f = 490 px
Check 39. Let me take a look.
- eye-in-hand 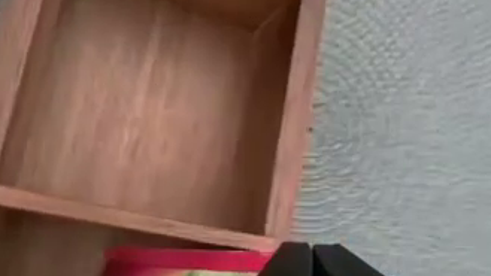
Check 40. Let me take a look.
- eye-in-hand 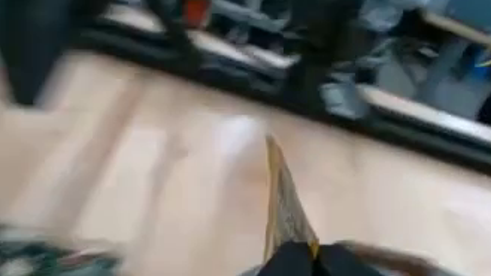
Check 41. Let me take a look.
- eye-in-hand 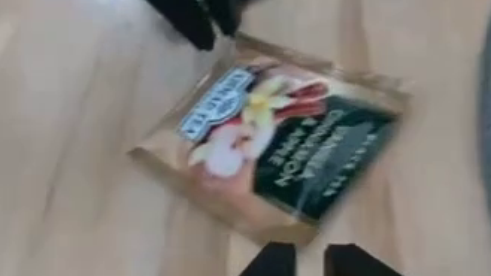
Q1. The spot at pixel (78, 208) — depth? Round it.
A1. 7 inches

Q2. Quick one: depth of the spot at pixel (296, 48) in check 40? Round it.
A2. 23 inches

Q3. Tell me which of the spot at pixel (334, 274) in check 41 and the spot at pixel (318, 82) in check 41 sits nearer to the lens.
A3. the spot at pixel (334, 274) in check 41

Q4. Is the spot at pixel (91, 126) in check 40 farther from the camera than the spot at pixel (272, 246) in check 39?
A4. yes

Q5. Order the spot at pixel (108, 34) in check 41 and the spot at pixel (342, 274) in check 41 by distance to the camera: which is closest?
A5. the spot at pixel (342, 274) in check 41

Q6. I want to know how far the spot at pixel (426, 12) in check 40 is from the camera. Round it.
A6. 77 inches

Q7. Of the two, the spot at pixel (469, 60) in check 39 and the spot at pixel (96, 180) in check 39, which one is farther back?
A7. the spot at pixel (469, 60) in check 39

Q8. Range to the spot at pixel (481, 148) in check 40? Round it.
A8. 25 inches

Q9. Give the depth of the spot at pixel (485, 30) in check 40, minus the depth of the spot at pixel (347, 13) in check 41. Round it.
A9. 69 inches

